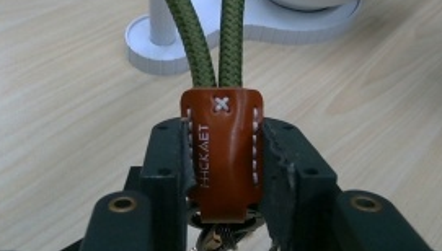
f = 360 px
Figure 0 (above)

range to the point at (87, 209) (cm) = 19.5
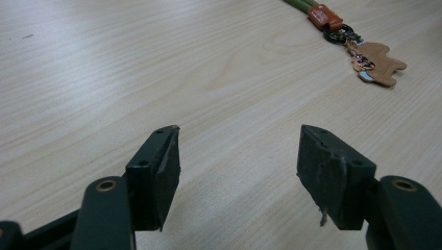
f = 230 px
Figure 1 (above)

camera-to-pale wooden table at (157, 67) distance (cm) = 18.2
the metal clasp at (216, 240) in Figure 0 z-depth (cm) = 9.8
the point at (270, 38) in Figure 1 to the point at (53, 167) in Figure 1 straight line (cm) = 20.0
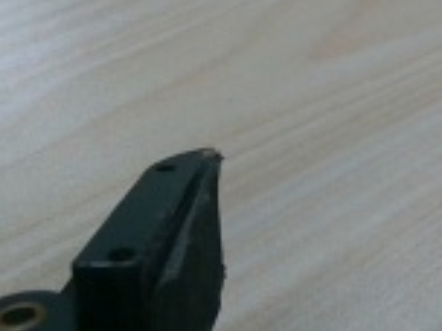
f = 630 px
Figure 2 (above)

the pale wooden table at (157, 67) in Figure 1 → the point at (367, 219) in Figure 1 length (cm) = 16.8
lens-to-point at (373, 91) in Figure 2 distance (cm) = 15.8
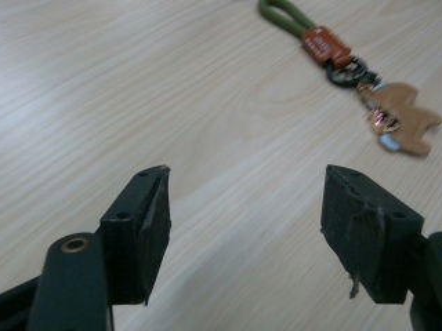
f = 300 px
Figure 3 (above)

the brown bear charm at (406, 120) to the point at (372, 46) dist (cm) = 8.1
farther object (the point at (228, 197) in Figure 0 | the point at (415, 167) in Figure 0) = point at (415, 167) in Figure 0
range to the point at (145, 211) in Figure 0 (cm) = 6.5
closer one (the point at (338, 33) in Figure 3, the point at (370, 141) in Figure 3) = point at (370, 141) in Figure 3
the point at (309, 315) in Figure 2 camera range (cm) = 12.2
